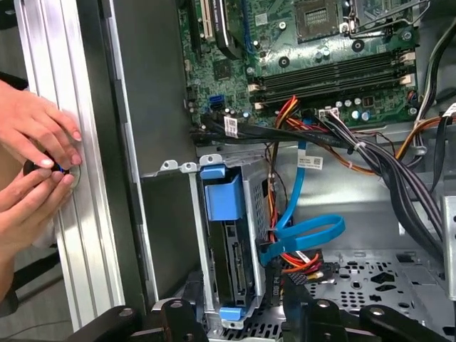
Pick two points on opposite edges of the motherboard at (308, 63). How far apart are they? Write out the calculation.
Real span ≈ 24.3 cm
Edges: (184, 63), (415, 63)
Apparent span = 415 - 184 = 231 px
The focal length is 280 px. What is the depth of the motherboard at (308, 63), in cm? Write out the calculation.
Depth = focal length · real span / apparent span = 280 · 24.3 / 231 = 29.5 cm
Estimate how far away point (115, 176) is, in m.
0.208
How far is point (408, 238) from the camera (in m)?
0.305
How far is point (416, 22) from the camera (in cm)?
27.1
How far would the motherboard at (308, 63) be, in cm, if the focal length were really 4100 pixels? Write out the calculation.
Depth = focal length · real span / apparent span = 4100 · 24.3 / 231 = 431.3 cm
